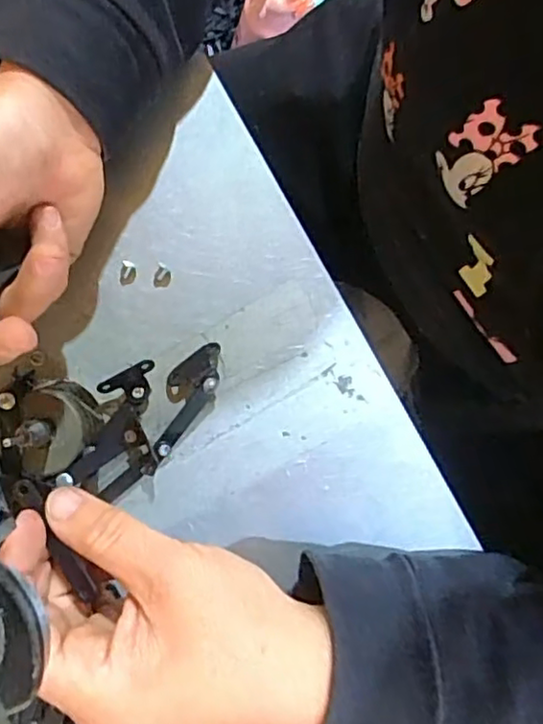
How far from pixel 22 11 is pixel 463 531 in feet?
0.954

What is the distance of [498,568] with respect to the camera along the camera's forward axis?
29.9cm

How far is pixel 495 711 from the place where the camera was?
246mm

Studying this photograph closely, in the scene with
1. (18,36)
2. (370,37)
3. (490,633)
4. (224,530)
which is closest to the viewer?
(18,36)

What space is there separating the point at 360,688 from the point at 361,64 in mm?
406

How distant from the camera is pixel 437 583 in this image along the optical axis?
0.905 feet

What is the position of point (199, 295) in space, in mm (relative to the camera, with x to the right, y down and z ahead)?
(-38, -34, 305)

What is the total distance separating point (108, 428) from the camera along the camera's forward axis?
0.971ft

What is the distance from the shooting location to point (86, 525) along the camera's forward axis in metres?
0.228

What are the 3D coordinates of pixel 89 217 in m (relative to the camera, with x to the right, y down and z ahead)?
(-0.079, -0.063, 0.258)

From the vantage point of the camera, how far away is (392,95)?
0.358 meters

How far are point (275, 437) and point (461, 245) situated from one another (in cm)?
15.1

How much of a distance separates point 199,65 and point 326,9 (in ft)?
0.860

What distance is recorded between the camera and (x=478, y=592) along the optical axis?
0.914 feet

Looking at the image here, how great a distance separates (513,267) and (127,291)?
185 millimetres

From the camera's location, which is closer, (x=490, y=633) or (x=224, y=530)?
(x=490, y=633)

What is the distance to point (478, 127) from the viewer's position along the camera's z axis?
0.301 meters

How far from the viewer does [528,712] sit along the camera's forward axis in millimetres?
249

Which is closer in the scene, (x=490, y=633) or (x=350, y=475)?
(x=490, y=633)

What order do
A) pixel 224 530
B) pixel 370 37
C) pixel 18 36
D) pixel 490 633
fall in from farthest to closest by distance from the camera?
pixel 370 37 → pixel 224 530 → pixel 490 633 → pixel 18 36

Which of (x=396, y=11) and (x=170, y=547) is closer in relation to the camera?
(x=170, y=547)

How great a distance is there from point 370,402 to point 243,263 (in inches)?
3.40

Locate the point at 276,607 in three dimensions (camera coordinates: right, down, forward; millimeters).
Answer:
(-2, 81, 232)
